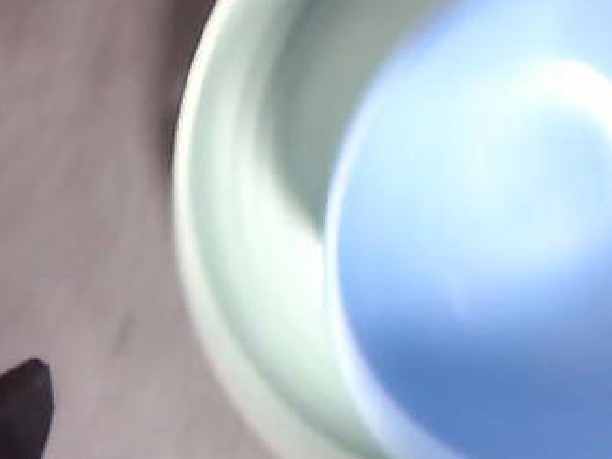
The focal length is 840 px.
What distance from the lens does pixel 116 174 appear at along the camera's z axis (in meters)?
0.229

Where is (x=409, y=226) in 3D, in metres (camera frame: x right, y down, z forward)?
(0.028, -0.001, 0.224)

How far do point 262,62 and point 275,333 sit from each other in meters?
0.073

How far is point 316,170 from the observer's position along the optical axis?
22.9cm

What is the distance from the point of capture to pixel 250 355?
8.83 inches

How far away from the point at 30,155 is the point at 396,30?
101mm

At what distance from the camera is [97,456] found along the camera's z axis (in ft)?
0.814

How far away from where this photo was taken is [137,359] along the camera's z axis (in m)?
0.242

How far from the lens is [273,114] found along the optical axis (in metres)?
0.220

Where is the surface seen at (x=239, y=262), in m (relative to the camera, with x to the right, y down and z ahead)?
(-0.017, 0.008, 0.224)

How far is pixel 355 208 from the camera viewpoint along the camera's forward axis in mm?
198

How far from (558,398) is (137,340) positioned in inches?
4.53

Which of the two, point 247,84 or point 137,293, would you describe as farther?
point 137,293

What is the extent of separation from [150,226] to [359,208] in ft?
0.209

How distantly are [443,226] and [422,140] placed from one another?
24mm

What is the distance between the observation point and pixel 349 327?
0.626ft

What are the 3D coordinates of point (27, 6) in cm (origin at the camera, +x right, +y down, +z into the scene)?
(-7.0, -5.6, 21.6)

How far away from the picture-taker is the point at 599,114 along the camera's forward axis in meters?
0.232

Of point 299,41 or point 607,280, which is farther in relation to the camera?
point 607,280

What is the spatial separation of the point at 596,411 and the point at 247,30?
13.1 cm

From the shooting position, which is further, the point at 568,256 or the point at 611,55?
the point at 568,256
